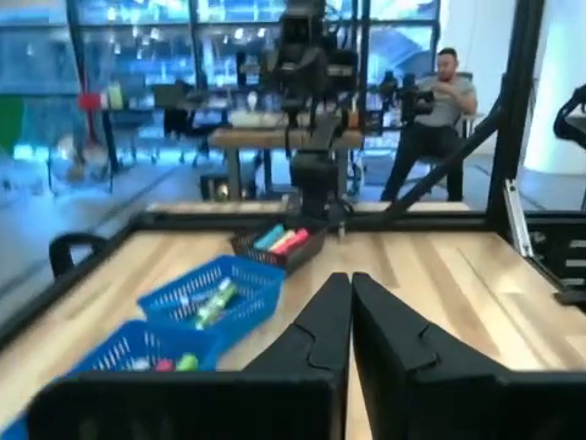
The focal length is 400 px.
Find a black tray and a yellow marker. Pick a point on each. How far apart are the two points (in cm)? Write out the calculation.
Black tray: at (245, 243), depth ≈ 65.5 cm
Yellow marker: at (289, 234), depth ≈ 70.8 cm
Gap in the image plane ≈ 7.1 cm
Depth gap = 70.8 - 65.5 = 5.3 cm
Distance = √(gap in the image plane² + depth gap²) = √(7.1² + 5.3²) = 8.9 cm
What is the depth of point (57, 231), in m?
3.076
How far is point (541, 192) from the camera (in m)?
3.232
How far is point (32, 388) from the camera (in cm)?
40.8
